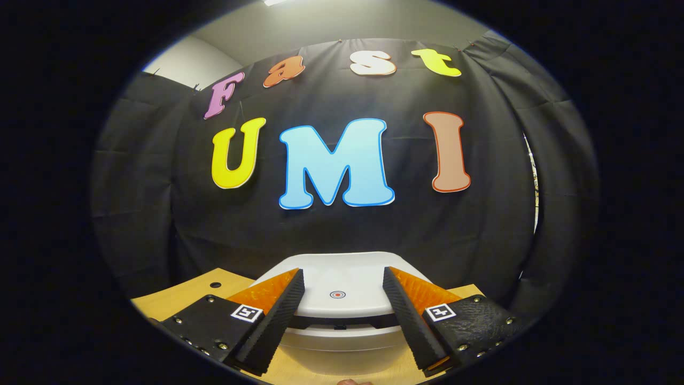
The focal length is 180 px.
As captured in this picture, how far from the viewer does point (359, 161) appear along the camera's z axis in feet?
1.536

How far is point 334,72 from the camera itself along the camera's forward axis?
49.5cm

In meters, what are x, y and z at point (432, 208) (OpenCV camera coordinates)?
(0.268, 0.040, 0.478)

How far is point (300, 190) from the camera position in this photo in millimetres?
495

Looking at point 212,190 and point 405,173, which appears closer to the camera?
point 405,173

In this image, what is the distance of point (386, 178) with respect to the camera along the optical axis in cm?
46.9

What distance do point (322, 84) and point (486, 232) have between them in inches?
33.87

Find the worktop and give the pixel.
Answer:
[176, 297]

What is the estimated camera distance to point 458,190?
0.466 meters

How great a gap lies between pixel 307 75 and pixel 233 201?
2.106 feet

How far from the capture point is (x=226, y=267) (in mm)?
589

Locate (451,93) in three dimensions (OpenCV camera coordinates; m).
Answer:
(0.398, -0.440, 0.432)

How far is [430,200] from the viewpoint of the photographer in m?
0.476

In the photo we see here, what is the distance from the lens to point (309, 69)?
51.0cm

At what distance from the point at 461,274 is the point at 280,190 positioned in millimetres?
749

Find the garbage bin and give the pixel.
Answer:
(336, 342)

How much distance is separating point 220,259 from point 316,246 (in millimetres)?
509

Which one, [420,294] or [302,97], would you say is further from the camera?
[302,97]
